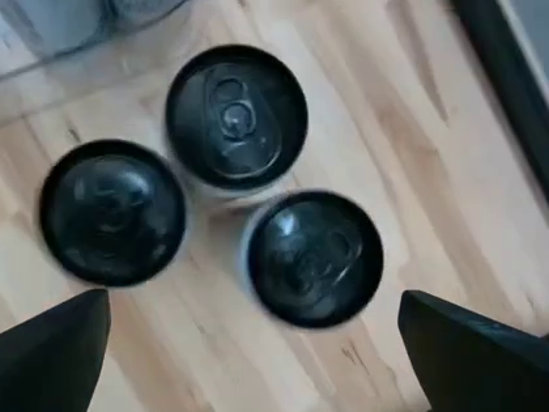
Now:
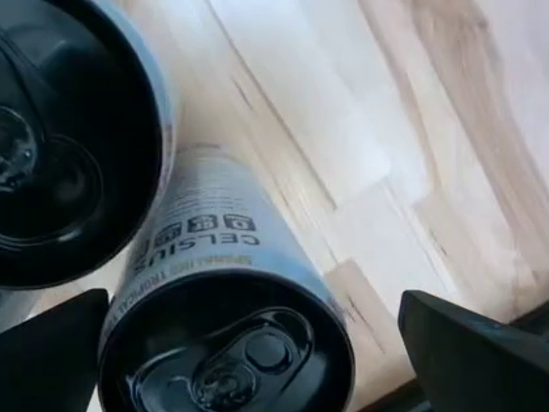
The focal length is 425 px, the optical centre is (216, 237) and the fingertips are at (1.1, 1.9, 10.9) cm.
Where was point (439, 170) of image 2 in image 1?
[414, 244]
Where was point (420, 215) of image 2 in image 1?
[402, 276]
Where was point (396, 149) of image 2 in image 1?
[385, 226]
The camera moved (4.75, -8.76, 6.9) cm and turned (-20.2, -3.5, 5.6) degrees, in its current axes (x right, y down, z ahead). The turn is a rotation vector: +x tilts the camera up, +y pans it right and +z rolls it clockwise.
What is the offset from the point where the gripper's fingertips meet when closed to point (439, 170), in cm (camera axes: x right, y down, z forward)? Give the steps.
In image 1: (414, 244)
Lens distortion: small
With the camera's turn undone = (414, 244) rotated by (20.2, 3.5, -5.6) degrees = (454, 63)
Parallax in y = 63 - 170 = -107 px
Pixels from centre = 63 - 237 = -174 px
Depth = (focal length * move down - pixels from centre * move ahead) / parallax = (425 * (-8.76) - (-174) * 6.9) / (-107) = (-3723 - (-1200.6)) / (-107) = -2522.4 / (-107) = 23.6 cm
Right of the camera = (x - centre x) * depth / focal length = (439 - 216) * 23.6 / 425 = 12.4 cm
Down from the camera = (y - centre y) * depth / focal length = (170 - 237) * 23.6 / 425 = -3.7 cm
Offset = (right, down, depth) - fingertips = (12.4, -3.7, 23.6) - (1.1, 1.9, 10.9) = (11.3, -5.6, 12.7) cm
Between the fingers? no
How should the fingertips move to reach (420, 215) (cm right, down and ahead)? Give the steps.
In image 1: (402, 276)
Lens distortion: small
With the camera's turn undone = (402, 276) rotated by (20.2, 3.5, -5.6) degrees = (438, 101)
Parallax in y = 101 - 215 = -114 px
Pixels from centre = 101 - 237 = -136 px
Depth = (focal length * move down - pixels from centre * move ahead) / parallax = (425 * (-8.76) - (-136) * 6.9) / (-114) = (-3723 - (-938.4)) / (-114) = -2784.6 / (-114) = 24.4 cm
Right of the camera = (x - centre x) * depth / focal length = (420 - 216) * 24.4 / 425 = 11.7 cm
Down from the camera = (y - centre y) * depth / focal length = (215 - 237) * 24.4 / 425 = -1.3 cm
Offset = (right, down, depth) - fingertips = (11.7, -1.3, 24.4) - (1.1, 1.9, 10.9) = (10.6, -3.2, 13.5) cm
Between the fingers? no
